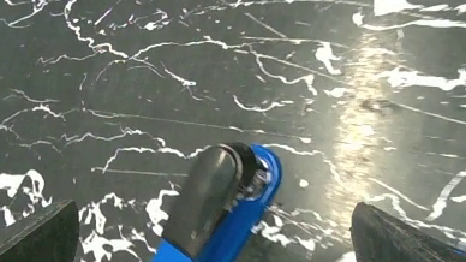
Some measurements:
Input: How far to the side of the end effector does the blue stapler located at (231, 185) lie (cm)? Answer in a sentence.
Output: It's 0.7 cm right.
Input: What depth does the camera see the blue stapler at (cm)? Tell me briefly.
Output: 24.6 cm or so.
